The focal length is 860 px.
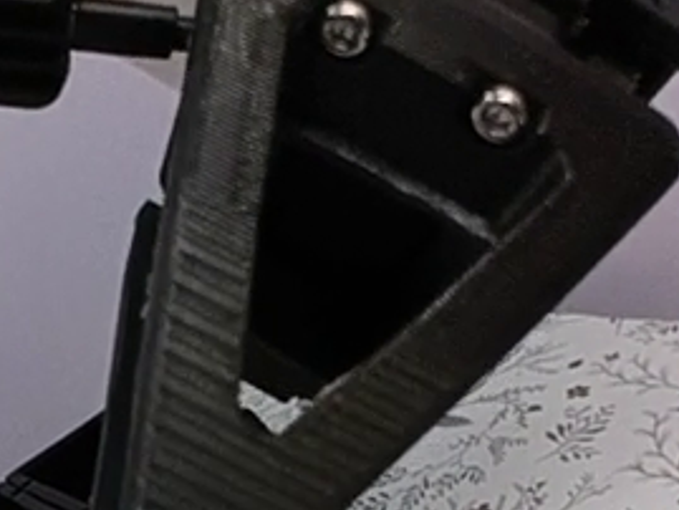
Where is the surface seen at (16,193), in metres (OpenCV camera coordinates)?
(-0.255, -0.054, 0.653)

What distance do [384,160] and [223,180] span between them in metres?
0.028

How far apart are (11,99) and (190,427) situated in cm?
9.4

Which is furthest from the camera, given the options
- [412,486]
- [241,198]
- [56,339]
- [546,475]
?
[56,339]

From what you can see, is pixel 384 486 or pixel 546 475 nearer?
pixel 546 475

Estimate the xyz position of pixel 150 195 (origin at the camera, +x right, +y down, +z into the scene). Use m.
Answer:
(-0.163, -0.053, 0.734)

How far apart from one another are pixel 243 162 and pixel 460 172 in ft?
0.103

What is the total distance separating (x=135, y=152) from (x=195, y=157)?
66.2 centimetres

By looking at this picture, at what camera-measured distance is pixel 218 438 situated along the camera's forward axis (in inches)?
3.14

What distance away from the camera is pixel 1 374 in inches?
25.04

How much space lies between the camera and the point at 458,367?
0.295ft

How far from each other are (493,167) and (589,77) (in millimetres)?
17

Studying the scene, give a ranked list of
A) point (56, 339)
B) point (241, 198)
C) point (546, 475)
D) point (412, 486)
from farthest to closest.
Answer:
point (56, 339), point (412, 486), point (546, 475), point (241, 198)

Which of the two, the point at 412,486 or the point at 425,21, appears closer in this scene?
the point at 425,21

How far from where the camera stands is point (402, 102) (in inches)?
4.13

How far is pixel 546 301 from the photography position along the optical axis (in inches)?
3.76

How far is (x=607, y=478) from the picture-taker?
45.2cm

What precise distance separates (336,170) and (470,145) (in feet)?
0.059

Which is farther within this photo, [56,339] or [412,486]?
[56,339]

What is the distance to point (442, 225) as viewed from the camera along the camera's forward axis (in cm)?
11.3

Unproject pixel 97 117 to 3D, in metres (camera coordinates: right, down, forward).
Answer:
(-0.202, -0.120, 0.704)

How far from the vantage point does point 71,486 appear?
560mm

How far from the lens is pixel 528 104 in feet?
0.335
